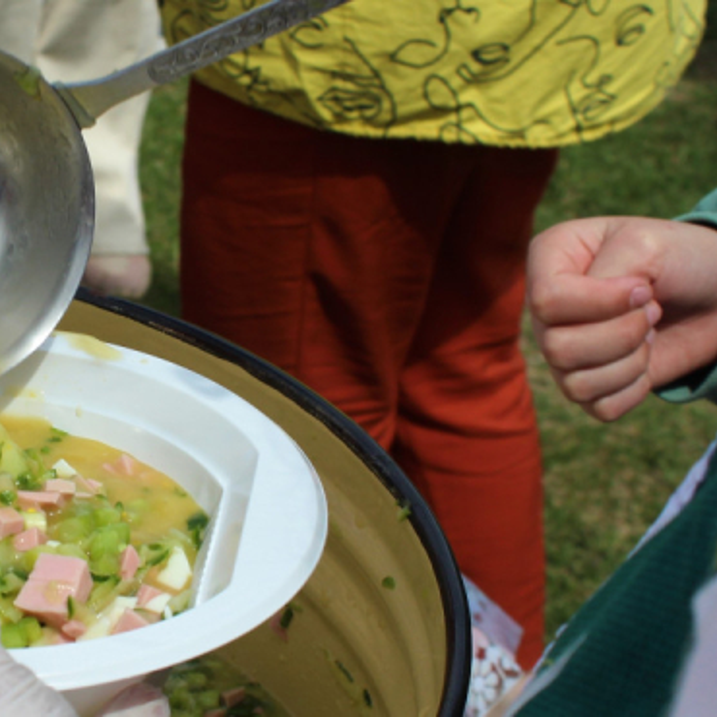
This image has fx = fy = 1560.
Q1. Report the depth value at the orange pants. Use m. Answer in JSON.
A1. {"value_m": 1.38}

